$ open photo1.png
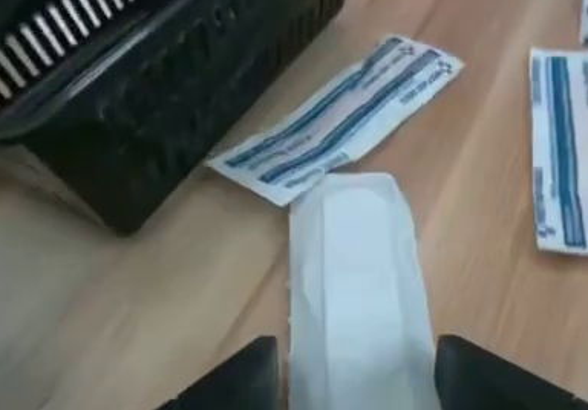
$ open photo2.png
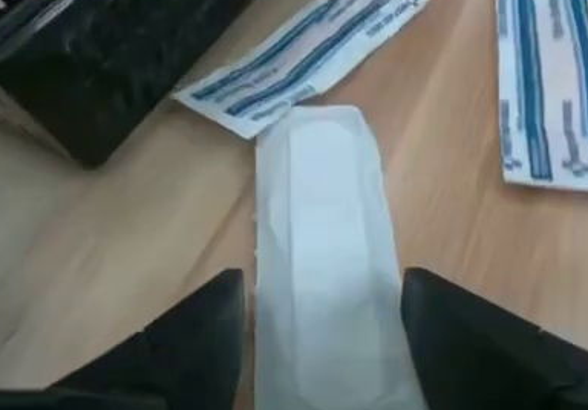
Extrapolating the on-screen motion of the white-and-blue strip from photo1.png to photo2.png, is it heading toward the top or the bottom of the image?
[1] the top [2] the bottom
[1]
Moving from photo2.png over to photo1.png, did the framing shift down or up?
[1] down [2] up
[2]
